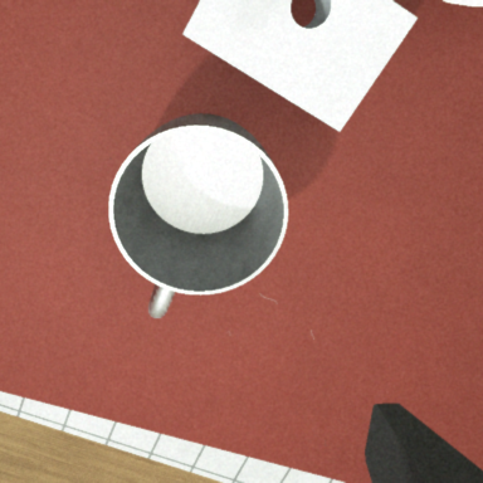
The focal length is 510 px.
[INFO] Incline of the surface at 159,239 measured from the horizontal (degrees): 85
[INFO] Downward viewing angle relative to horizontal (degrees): 67
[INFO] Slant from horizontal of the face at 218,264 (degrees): 87
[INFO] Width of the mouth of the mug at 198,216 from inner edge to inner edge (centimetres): 8.3
